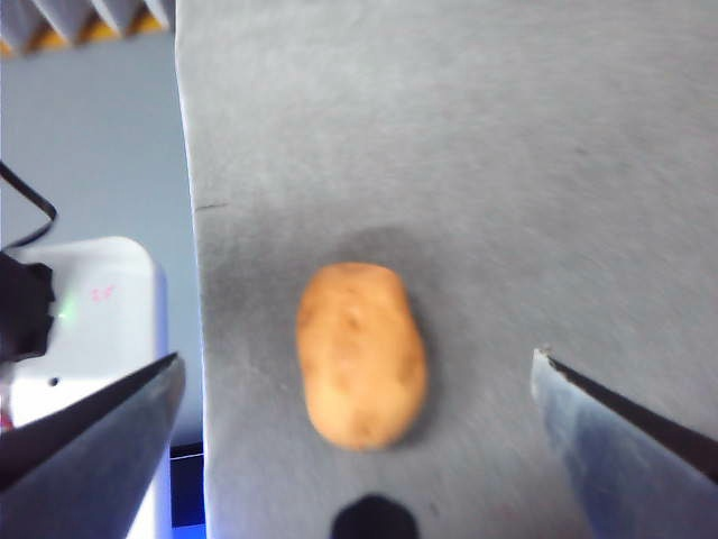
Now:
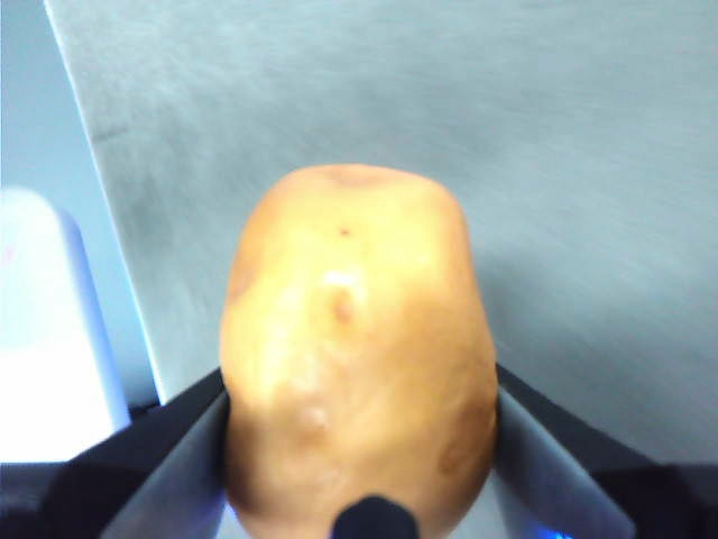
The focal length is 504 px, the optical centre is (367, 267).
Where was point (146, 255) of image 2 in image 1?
[219, 311]
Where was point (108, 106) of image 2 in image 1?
[214, 184]
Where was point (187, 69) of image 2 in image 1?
[283, 163]
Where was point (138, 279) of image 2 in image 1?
[209, 330]
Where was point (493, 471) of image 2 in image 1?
moved
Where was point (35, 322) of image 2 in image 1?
[116, 353]
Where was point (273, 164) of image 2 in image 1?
[339, 250]
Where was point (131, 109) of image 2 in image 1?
[232, 189]
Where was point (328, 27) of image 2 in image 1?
[404, 145]
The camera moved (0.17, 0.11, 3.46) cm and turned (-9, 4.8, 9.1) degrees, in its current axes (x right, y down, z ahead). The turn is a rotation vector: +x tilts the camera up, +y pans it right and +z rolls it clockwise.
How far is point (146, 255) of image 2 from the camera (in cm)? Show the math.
In image 1: (219, 311)
Lens distortion: small
With the camera's turn undone = (219, 311) rotated by (9, -4.8, -9.1) degrees = (176, 259)
Disparity in x = 176 - 146 = 30 px
Pixels from centre = 176 - 367 = -191 px
Depth = (focal length * move right - pixels from centre * move ahead) / disparity = (504 * 0.17 - (-191) * 3.46) / 30 = (85.68 - (-660.86)) / 30 = 746.54 / 30 = 24.9 cm
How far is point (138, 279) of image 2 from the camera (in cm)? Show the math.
In image 1: (209, 330)
Lens distortion: small
With the camera's turn undone = (209, 330) rotated by (9, -4.8, -9.1) degrees = (169, 279)
Disparity in x = 169 - 138 = 31 px
Pixels from centre = 169 - 367 = -198 px
Depth = (focal length * move right - pixels from centre * move ahead) / disparity = (504 * 0.17 - (-198) * 3.46) / 31 = (85.68 - (-685.08)) / 31 = 770.76 / 31 = 24.9 cm
